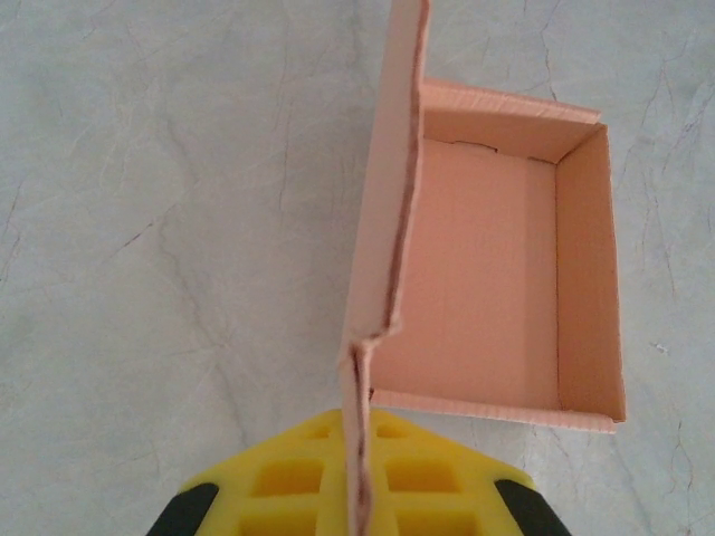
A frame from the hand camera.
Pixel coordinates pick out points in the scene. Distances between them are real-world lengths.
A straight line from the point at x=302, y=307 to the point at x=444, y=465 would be 15 cm long.
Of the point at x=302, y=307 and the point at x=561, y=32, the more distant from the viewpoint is the point at x=561, y=32.
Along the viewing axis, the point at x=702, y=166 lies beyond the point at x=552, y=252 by 4 cm.
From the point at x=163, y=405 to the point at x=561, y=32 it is 32 cm.
